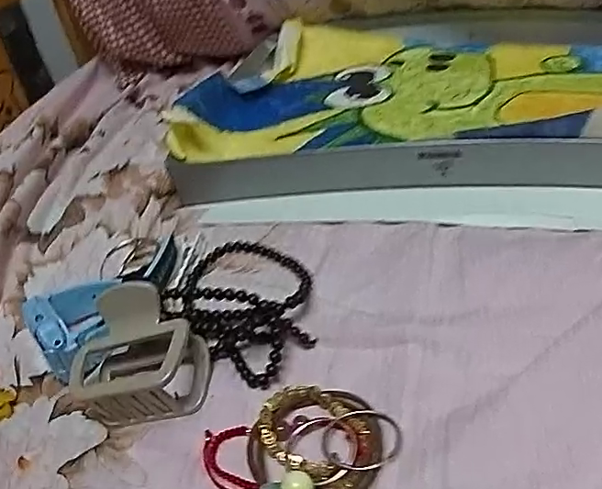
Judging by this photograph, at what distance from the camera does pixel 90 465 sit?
8.77 inches

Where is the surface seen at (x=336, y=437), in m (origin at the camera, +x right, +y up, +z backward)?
(0.013, -0.075, -0.211)

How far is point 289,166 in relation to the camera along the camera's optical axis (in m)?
0.343

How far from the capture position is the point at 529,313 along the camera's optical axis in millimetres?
233

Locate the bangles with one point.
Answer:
(326, 441)

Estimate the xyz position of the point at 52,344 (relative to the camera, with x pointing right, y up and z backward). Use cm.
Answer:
(-12.6, -4.5, -26.3)

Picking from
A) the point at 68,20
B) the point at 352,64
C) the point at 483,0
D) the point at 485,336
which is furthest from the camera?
the point at 68,20

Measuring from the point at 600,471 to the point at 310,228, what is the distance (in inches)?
8.14

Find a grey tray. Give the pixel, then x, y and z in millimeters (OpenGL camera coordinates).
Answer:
(445, 170), at (81, 44, -315)

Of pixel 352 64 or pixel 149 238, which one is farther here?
pixel 352 64

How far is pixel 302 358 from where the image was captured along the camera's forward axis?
0.247 m

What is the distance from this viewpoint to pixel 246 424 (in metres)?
0.225

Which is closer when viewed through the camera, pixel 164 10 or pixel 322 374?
pixel 322 374

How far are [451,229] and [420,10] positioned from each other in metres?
0.294

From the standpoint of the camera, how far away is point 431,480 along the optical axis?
18.4 centimetres

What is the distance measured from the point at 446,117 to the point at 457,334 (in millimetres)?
207

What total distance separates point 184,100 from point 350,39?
18.7cm

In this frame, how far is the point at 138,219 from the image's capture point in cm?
38.0

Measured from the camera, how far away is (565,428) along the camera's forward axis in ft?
0.602
